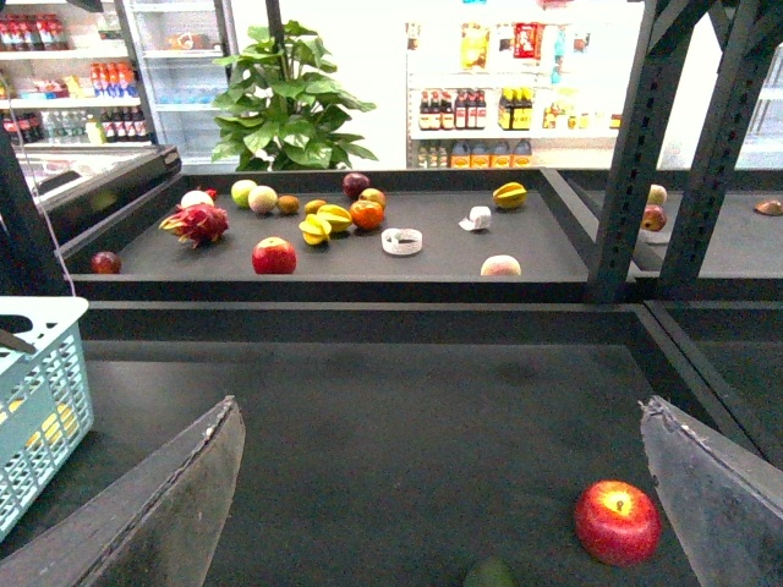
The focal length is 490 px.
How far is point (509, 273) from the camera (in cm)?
97.9
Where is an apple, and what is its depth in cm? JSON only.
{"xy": [618, 522], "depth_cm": 48.2}
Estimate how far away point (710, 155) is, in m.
0.727
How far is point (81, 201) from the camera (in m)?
1.168
